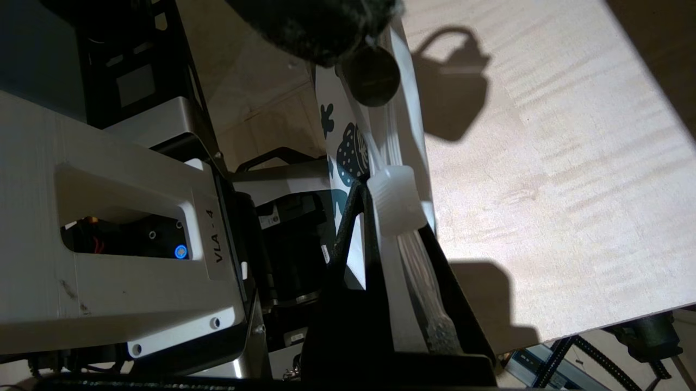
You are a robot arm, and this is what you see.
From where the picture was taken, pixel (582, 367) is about 0.81 m away.
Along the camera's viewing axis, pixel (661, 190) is 0.20 m out.
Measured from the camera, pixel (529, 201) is 0.22 m away.
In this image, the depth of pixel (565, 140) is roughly 0.22 m.
